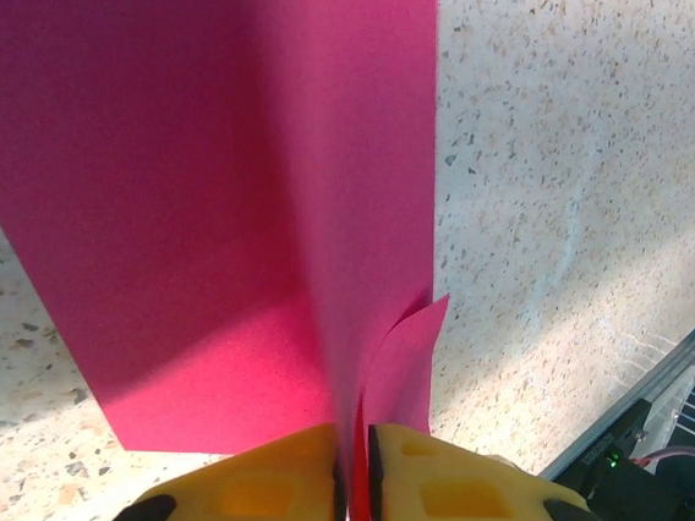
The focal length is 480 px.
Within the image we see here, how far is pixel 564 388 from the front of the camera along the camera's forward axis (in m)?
0.29

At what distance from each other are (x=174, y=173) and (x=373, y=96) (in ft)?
0.16

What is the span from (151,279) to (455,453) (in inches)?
2.51

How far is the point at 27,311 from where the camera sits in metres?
0.08

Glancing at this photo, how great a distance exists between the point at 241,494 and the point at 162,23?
0.07m

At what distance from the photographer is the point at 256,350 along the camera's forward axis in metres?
0.11

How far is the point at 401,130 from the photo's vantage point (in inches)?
4.78

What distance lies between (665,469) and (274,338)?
0.43 m

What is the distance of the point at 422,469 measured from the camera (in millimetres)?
69

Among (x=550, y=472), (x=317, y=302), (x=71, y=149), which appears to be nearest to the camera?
(x=71, y=149)

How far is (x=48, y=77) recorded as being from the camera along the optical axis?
0.07m

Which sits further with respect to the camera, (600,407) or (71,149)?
(600,407)

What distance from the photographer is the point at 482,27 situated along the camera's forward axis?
12.8 centimetres

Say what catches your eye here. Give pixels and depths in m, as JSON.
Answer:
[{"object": "green light", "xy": [613, 462], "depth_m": 0.373}]

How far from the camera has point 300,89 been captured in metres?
0.10

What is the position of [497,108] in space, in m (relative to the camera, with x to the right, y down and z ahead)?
(0.046, -0.046, 0.145)

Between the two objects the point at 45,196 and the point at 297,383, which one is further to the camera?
the point at 297,383

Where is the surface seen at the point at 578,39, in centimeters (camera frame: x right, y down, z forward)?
(7.8, -7.4, 16.0)
